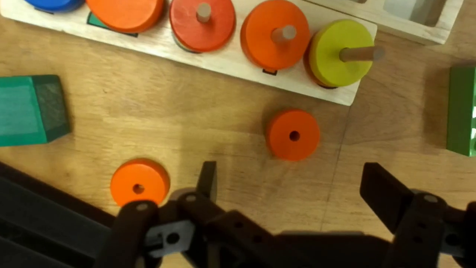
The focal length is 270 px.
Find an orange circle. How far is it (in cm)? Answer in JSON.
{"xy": [293, 126], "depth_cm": 18.4}
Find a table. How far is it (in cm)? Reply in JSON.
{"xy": [193, 111], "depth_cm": 18.5}
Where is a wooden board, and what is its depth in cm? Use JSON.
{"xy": [230, 64], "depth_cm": 16.8}
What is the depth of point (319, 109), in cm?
19.5
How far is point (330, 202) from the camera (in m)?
0.214
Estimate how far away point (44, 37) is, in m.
0.165
